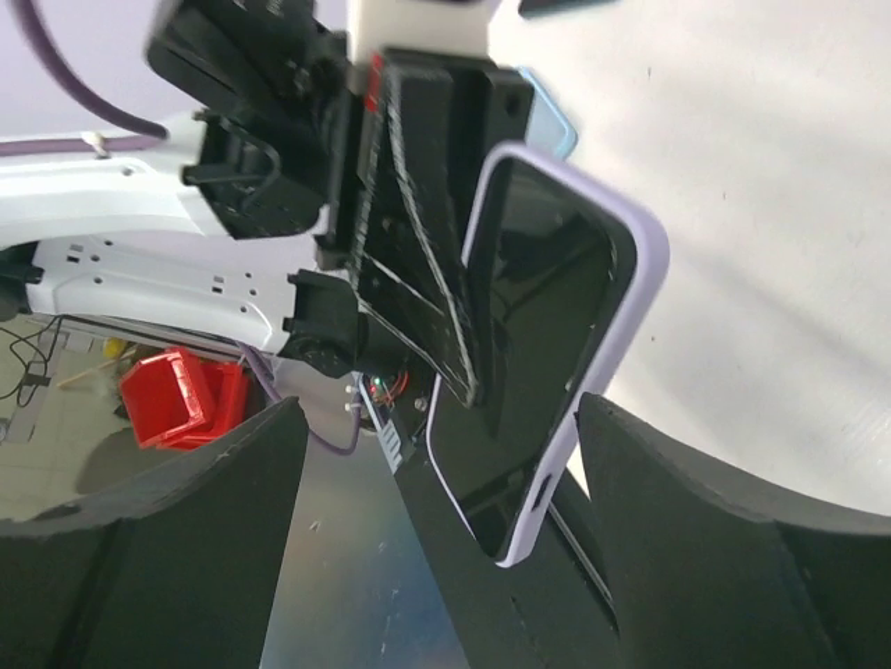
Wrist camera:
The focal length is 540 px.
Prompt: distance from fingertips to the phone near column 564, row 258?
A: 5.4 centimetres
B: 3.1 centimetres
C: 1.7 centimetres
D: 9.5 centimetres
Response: A

